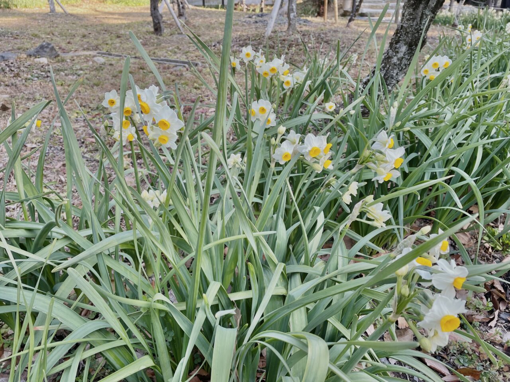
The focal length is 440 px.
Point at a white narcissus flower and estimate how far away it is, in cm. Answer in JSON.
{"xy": [442, 319], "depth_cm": 32.1}
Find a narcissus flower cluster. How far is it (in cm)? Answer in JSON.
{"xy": [143, 116], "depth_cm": 46.8}
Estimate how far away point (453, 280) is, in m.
0.32
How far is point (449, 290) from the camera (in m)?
0.33
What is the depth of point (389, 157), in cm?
50.7
